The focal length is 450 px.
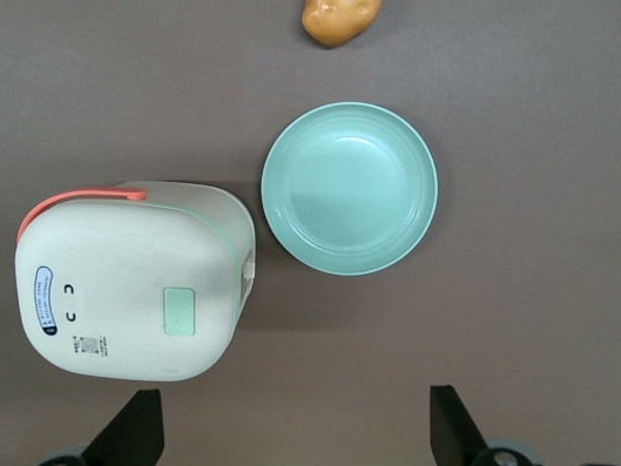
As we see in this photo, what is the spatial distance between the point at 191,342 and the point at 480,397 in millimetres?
410

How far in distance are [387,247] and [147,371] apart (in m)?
0.290

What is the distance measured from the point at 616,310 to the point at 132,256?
0.570 meters

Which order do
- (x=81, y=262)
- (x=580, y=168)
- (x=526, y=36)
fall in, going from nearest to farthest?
1. (x=81, y=262)
2. (x=526, y=36)
3. (x=580, y=168)

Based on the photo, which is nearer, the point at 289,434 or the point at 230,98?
the point at 230,98

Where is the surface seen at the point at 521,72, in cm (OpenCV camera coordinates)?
(23.5, -17.9, 48.8)

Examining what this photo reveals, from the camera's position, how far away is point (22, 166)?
55.5 cm

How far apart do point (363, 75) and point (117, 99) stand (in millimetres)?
283

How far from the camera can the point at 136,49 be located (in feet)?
1.672

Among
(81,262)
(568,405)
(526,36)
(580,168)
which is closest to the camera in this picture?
(81,262)

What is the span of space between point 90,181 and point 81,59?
140 millimetres

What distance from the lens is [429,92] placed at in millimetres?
500

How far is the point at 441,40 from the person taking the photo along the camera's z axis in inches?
19.08

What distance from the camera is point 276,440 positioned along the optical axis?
64.1 cm

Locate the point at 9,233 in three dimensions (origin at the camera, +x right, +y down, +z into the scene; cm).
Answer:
(-37.8, 0.0, 58.0)

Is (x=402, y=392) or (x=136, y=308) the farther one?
(x=402, y=392)

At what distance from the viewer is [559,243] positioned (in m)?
0.536

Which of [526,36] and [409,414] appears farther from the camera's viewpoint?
[409,414]

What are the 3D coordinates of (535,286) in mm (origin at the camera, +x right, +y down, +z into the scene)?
(282, 68, 553)

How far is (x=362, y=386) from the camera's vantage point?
608 mm

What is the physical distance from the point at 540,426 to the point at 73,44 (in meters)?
0.760

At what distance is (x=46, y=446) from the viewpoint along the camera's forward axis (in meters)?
0.668

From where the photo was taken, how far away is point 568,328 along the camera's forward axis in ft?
1.856
